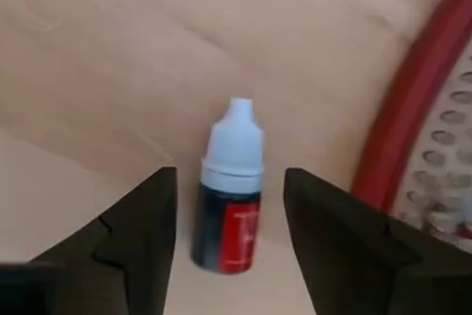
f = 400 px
Only counting the approach direction, the small dark bottle near (233, 169) is forward of the fingertip plane by 0.8 cm.
